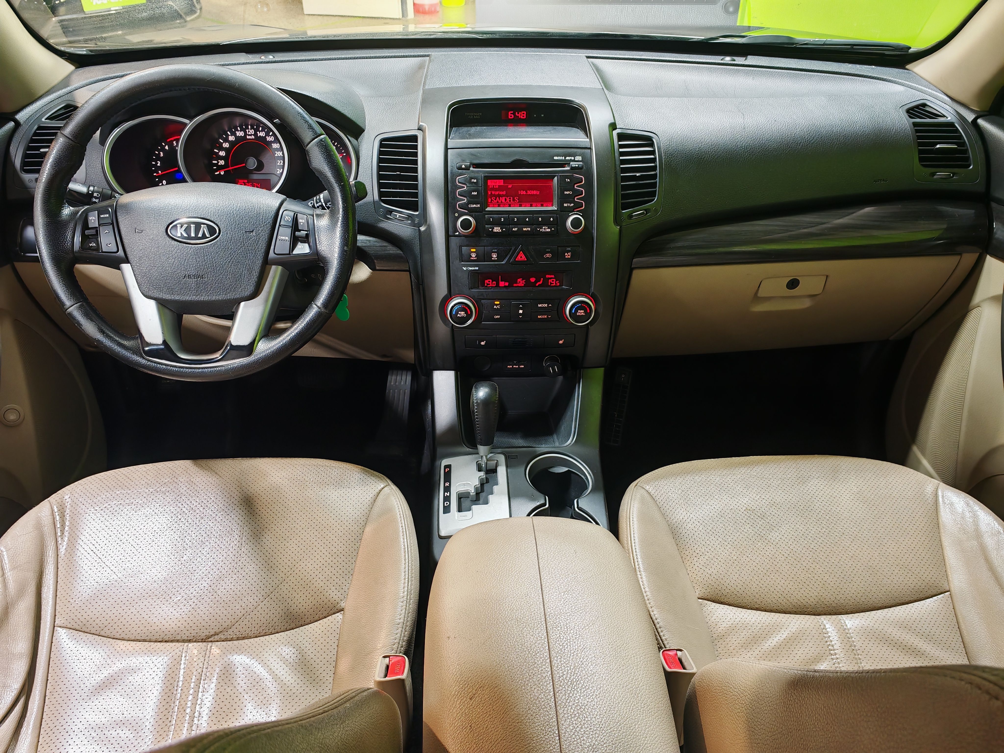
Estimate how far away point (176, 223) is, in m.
0.932
